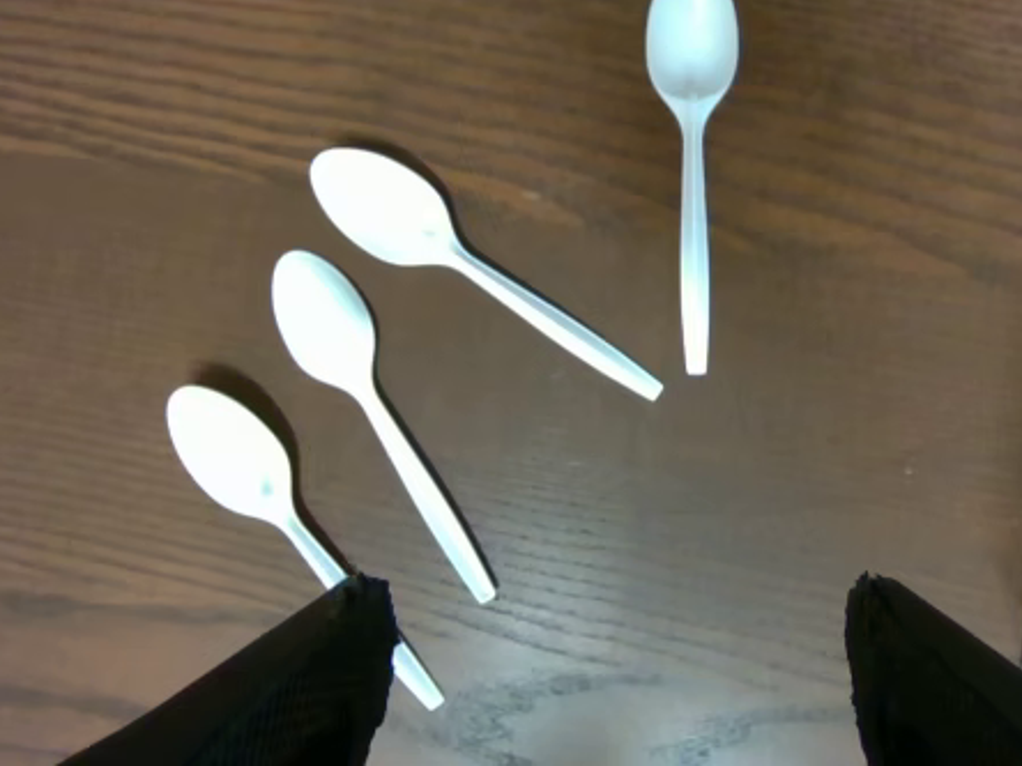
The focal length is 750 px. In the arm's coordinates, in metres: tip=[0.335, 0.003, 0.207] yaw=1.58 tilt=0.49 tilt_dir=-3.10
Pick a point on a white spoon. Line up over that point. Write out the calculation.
White spoon: pixel (689, 19)
Spot straight below the gripper: (617, 451)
Gap right in the image ~ 0.027 m
Gap up in the image ~ 0.175 m
Image right, in the arm's axes = (cos(yaw), sin(yaw)) = (cos(1.58), sin(1.58)) = (-0.009, 1.000)
Image up, in the arm's axes = (-sin(yaw), cos(yaw)) = (-1.000, -0.009)
Move = gap right * image right + gap up * image up = 0.027 * (-0.009, 1.000) + 0.175 * (-1.000, -0.009) = (-0.175, 0.025) m
Target = tip + move = (0.335, 0.003) + (-0.175, 0.025) = (0.160, 0.028) m
Length of the move = sqrt((-0.175)**2 + 0.025**2) = 0.177 m
Lined up before the move (within 0.02 m)? 0.177 >= 0.02, so no
